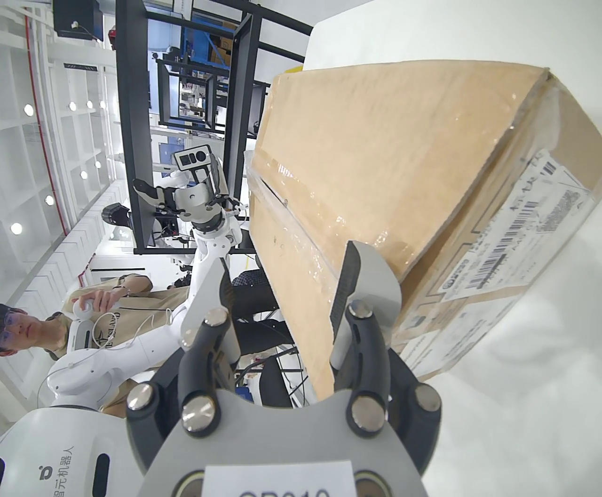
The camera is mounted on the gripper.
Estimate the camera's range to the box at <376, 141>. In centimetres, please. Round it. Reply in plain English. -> About 13 cm from the camera.
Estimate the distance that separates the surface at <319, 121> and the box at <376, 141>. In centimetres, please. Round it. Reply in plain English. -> Close to 8 cm.
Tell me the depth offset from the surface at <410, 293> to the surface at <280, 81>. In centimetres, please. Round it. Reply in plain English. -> About 15 cm further away.
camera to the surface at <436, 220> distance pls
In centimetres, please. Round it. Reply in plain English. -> Roughly 10 cm.
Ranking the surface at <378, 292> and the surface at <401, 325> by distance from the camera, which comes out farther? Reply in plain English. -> It's the surface at <401, 325>.
